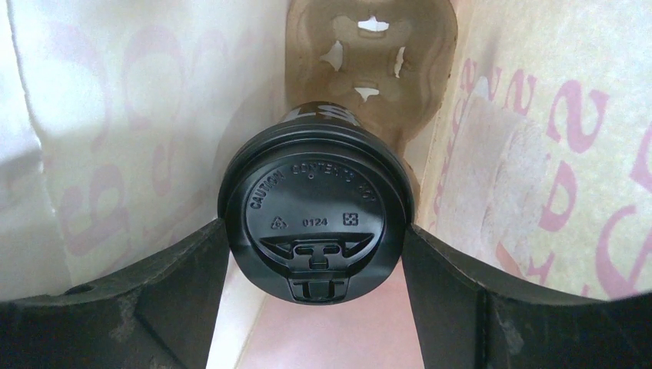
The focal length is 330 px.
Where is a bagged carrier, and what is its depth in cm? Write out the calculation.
Pixel: (370, 62)
Edge pixels: (285, 78), (447, 78)
Span in the image = 447 - 285 = 162 px
Actual span ≈ 10.2 cm
Depth = focal length × actual span / span in the image = 330 × 10.2 / 162 = 20.8 cm
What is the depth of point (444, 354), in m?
0.096
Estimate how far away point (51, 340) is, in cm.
5.2
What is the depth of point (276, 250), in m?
0.141
